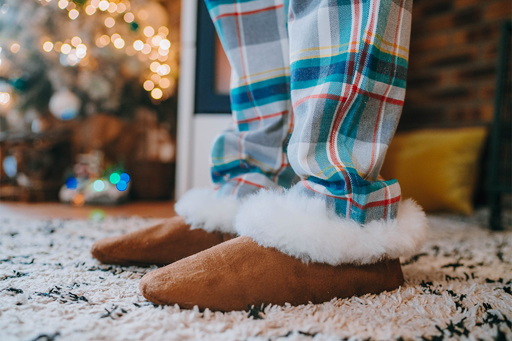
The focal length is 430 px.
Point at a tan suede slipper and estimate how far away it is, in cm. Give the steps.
Location: (261, 278)
Opposite edges: (142, 281), (402, 276)
Span in the image = √((402 − 142)² + (281 − 276)²) = 260 px
Physical span ≈ 25.7 cm
Depth = focal length × physical span / span in the image = 430 × 25.7 / 260 = 42.5 cm
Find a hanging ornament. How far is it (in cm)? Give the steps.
Location: (64, 105)
Opposite edges: (49, 99), (79, 110)
Span in the image = √((79 − 49)² + (110 − 99)²) = 32 px
Physical span ≈ 8.9 cm
Depth = focal length × physical span / span in the image = 430 × 8.9 / 32 = 119.6 cm
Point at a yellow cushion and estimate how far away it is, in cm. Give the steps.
Location: (437, 166)
Opposite edges: (383, 165), (481, 167)
Span in the image = √((481 − 383)² + (167 − 165)²) = 98 px
Physical span ≈ 23.1 cm
Depth = focal length × physical span / span in the image = 430 × 23.1 / 98 = 101.4 cm
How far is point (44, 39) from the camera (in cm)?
124.7
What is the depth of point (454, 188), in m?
0.991
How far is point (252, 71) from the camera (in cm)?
53.6
